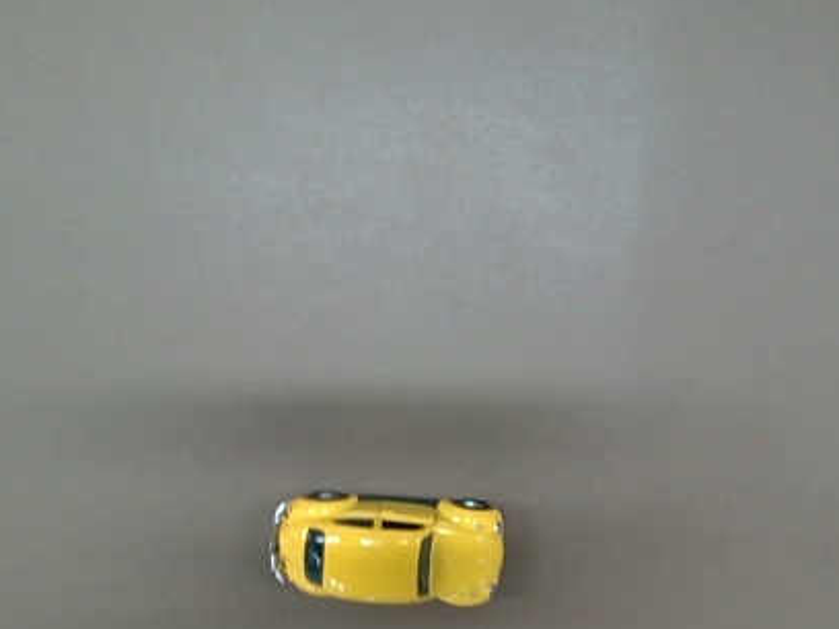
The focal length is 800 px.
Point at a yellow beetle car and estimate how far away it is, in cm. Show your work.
Pixel: (350, 547)
Edge pixels: (270, 543), (502, 554)
Size in the image = sqrt((502 - 270)**2 + (554 - 543)**2) = 232 px
Physical size ~ 11.0 cm
Distance from the camera = focal length * physical size / size in the image = 800 * 11.0 / 232 = 37.9 cm
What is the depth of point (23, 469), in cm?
38.1
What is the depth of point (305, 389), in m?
0.382
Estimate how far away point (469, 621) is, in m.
0.399
